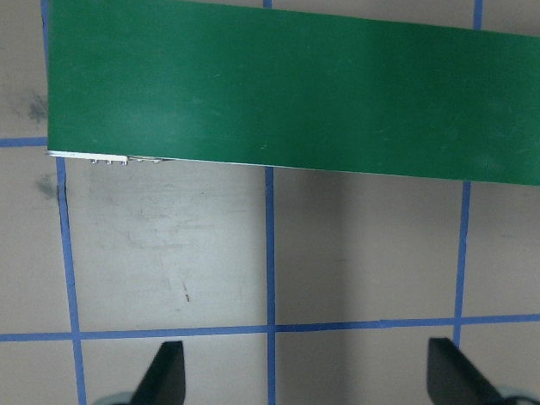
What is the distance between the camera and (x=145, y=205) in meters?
0.47

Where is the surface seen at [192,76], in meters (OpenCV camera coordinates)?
(-0.076, -0.122, 0.388)

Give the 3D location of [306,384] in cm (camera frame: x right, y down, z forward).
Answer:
(4.8, 23.8, 51.7)

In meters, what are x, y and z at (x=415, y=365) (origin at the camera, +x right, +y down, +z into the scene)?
(0.192, 0.215, 0.520)

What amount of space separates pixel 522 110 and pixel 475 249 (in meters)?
0.18

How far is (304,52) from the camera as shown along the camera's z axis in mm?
394

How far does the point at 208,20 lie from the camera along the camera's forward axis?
384mm

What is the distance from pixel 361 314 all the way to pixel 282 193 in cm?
18.7

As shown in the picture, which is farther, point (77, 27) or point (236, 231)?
point (236, 231)

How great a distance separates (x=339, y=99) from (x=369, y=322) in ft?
0.94

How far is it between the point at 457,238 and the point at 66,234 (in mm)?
477

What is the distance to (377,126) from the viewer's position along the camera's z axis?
404mm

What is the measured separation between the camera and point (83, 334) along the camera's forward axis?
493 millimetres

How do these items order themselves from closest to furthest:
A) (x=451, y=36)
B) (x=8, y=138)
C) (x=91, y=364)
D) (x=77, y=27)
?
(x=77, y=27) < (x=451, y=36) < (x=8, y=138) < (x=91, y=364)

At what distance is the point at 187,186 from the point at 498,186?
1.249 feet

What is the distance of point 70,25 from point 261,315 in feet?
1.24

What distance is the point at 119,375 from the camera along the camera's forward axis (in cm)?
50.3

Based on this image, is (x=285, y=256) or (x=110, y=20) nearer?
(x=110, y=20)

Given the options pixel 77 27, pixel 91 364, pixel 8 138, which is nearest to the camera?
pixel 77 27

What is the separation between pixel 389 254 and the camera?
49.6 cm

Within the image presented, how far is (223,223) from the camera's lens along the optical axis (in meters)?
0.48

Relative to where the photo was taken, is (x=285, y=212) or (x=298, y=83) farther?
(x=285, y=212)

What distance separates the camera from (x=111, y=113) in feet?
1.27
